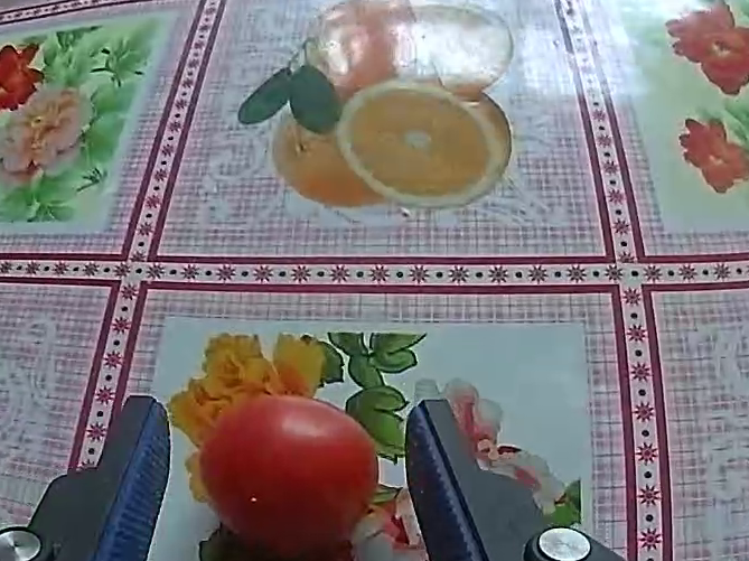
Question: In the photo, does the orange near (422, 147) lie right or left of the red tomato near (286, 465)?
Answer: right

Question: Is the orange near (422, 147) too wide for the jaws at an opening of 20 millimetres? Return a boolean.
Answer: true

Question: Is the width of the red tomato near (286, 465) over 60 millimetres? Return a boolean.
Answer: false

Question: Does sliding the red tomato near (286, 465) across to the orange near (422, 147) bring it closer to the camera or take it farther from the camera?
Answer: farther

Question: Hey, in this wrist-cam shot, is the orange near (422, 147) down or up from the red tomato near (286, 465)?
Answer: up

